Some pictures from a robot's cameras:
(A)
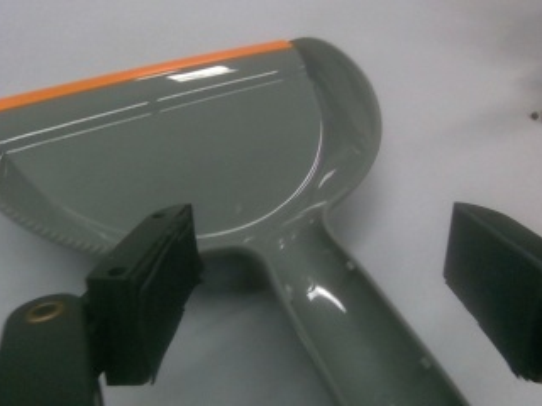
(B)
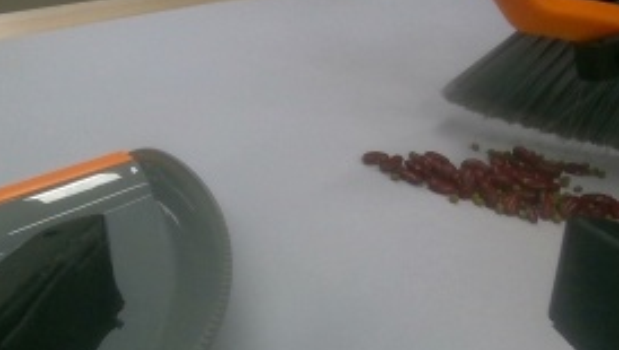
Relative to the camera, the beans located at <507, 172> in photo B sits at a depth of 11.4 inches.
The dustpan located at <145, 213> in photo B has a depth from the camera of 8.6 inches.
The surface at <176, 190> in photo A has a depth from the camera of 6.7 inches.
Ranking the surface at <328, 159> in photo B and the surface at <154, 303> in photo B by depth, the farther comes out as the surface at <328, 159> in photo B.
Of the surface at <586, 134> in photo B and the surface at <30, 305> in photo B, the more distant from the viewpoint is the surface at <586, 134> in photo B.
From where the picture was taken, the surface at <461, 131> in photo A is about 8.3 inches away.
